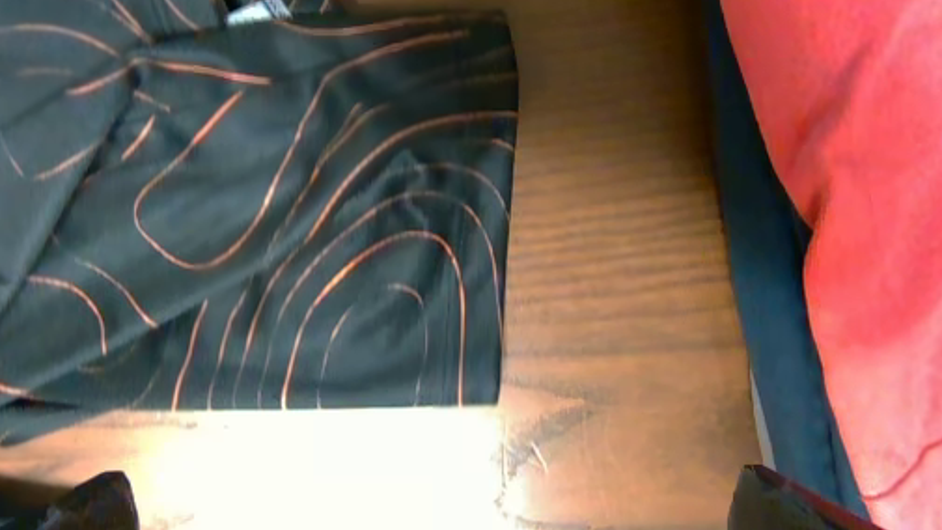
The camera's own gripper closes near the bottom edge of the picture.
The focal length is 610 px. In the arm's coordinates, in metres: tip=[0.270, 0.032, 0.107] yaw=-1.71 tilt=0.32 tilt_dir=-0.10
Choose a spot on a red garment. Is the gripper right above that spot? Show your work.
Red garment: at (900, 208)
Going straight down, the gripper lands at: (433, 361)
Offset right in the picture ≈ 0.131 m
Offset up in the picture ≈ 0.053 m
Picture right, in the arm's axes = (cos(yaw), sin(yaw)) = (cos(-1.71), sin(-1.71)) = (-0.139, -0.990)
Picture up, in the arm's axes = (-sin(yaw), cos(yaw)) = (0.990, -0.139)
Move = offset right · picture right + offset up · picture up = 0.131 · (-0.139, -0.990) + 0.053 · (0.990, -0.139) = (0.034, -0.137) m
New position = tip + move = (0.270, 0.032) + (0.034, -0.137) = (0.304, -0.105) m
Length of the move = √(0.034² + (-0.137)²) = 0.141 m
Lined up (within 0.02 m)? 0.141 ≥ 0.02, so no
